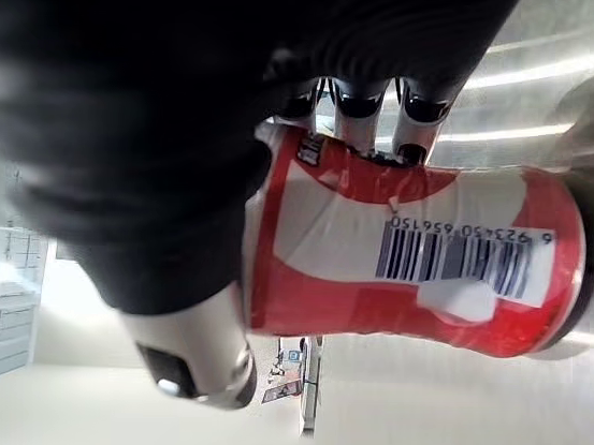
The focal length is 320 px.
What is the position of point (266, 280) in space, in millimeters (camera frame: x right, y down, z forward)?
(-8, 16, 88)

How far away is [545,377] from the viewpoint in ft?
0.56

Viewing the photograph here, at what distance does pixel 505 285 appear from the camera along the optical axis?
8.8 cm

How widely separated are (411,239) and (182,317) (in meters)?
0.06

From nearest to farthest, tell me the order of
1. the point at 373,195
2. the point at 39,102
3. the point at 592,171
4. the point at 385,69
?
the point at 39,102
the point at 385,69
the point at 373,195
the point at 592,171

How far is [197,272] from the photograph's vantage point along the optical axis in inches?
2.59

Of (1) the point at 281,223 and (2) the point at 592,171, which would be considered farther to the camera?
(2) the point at 592,171

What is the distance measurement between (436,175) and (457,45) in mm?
38

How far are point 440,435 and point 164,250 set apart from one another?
25.7cm

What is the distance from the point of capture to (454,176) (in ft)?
0.32

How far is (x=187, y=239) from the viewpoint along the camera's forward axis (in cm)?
6.1

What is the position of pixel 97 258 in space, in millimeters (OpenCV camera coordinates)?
(-37, 7, 61)

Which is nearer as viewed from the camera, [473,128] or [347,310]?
[347,310]

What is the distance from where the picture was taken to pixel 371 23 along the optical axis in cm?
5.9

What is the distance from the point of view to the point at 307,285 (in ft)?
0.29

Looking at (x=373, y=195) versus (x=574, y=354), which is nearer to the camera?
(x=373, y=195)

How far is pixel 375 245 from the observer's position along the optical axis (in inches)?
3.52

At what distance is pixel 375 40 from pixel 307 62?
0.044 ft

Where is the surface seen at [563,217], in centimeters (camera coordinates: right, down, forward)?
(7.4, -0.1, 8.8)

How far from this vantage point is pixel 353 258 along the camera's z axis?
3.52 inches

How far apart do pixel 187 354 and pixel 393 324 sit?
5.7 centimetres

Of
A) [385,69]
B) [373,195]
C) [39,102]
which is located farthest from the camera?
[373,195]

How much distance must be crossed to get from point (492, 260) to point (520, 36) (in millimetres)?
181
